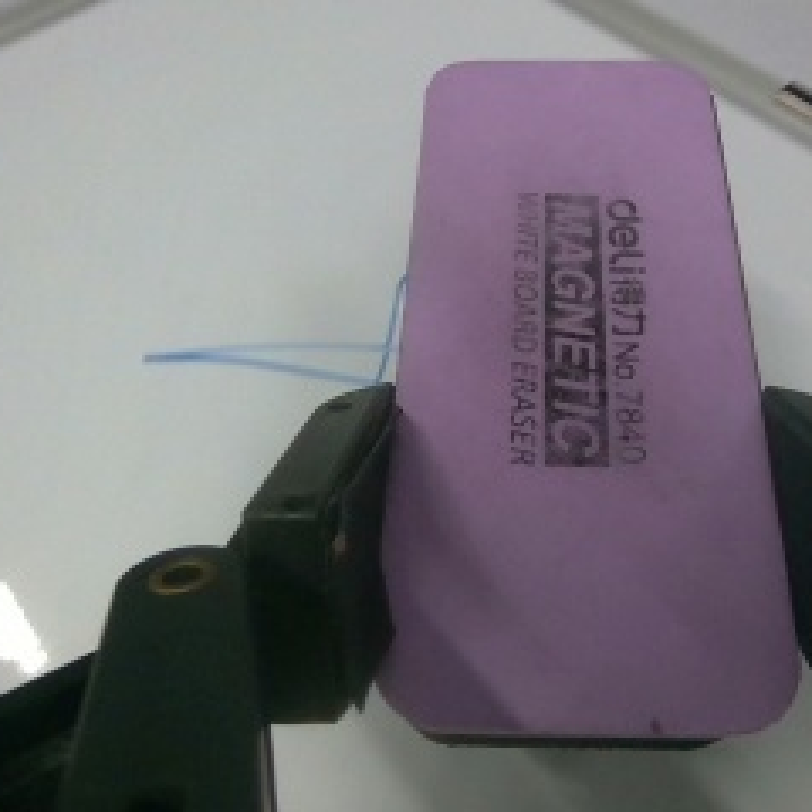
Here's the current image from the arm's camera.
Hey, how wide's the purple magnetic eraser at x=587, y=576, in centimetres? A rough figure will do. 4 centimetres
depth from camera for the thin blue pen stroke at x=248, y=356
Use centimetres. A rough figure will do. Depth: 18 centimetres.
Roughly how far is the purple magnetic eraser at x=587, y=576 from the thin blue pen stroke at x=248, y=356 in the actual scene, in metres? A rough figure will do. I'd say 0.12 metres.
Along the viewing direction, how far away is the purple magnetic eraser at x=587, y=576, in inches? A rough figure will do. About 3 inches.
